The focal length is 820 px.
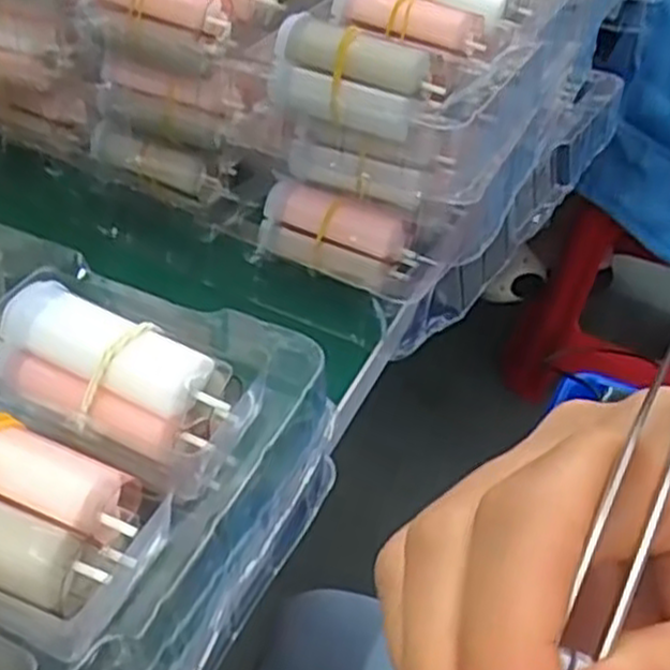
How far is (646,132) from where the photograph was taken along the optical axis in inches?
43.48

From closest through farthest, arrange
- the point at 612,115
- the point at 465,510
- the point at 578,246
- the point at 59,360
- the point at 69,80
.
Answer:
the point at 465,510 < the point at 59,360 < the point at 69,80 < the point at 612,115 < the point at 578,246

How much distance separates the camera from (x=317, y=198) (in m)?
0.359

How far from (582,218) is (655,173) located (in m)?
0.221

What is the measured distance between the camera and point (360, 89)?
12.50 inches

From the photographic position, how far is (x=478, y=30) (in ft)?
1.188

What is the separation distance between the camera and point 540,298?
55.45 inches

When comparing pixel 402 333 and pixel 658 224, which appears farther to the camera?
pixel 658 224

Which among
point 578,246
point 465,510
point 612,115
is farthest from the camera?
point 578,246

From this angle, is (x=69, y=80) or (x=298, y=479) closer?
(x=298, y=479)

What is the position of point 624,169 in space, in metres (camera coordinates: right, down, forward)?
(0.393, -0.224, 1.114)

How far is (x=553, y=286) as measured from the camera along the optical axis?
1406 mm

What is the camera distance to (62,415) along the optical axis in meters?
0.234

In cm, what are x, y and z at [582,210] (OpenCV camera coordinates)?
(39.9, -20.0, 132.0)

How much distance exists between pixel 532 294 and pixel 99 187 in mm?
1109

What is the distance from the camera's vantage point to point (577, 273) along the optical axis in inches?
55.42

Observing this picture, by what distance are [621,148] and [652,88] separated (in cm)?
8.4

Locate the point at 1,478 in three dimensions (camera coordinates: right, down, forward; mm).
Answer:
(-78, 34, 192)

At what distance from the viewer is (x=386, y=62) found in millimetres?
317

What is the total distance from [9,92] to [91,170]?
7.6 cm

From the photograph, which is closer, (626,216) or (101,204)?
(101,204)

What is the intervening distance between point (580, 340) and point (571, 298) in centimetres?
22.1

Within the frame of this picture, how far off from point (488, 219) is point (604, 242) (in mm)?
1134
